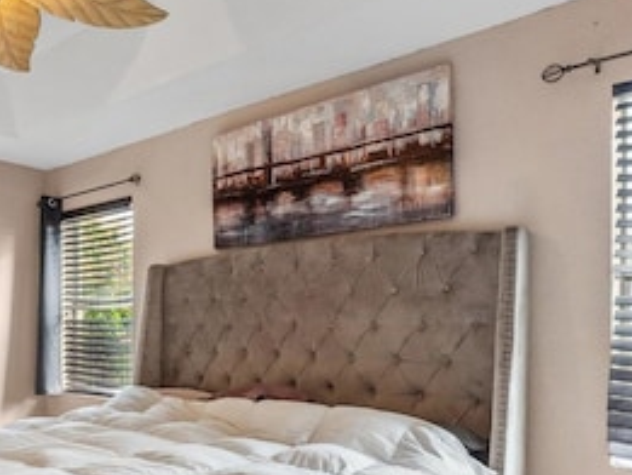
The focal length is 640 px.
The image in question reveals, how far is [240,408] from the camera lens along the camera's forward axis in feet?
8.97

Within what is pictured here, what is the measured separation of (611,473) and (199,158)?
8.48ft

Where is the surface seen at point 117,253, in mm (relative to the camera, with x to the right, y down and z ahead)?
(-1405, 103, 4337)

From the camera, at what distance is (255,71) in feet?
10.7

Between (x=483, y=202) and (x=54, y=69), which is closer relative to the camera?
(x=483, y=202)

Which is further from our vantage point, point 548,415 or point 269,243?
point 269,243

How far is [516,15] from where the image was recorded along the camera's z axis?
9.79 ft

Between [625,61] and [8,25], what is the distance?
7.33 feet

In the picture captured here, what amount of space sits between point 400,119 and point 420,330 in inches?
38.3

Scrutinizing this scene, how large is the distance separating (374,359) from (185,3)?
1.88 metres

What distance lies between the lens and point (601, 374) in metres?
2.67

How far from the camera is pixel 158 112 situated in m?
3.74

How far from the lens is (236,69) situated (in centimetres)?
322

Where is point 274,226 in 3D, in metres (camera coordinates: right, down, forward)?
(-0.25, -0.05, 3.50)

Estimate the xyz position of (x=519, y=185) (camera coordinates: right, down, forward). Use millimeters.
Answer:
(766, -183, 2919)

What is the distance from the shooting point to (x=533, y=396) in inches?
109

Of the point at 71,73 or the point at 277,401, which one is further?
the point at 71,73

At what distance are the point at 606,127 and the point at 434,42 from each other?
796 millimetres

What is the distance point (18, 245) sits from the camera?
176 inches

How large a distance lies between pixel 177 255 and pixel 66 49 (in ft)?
4.44

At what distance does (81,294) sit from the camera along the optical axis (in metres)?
4.55
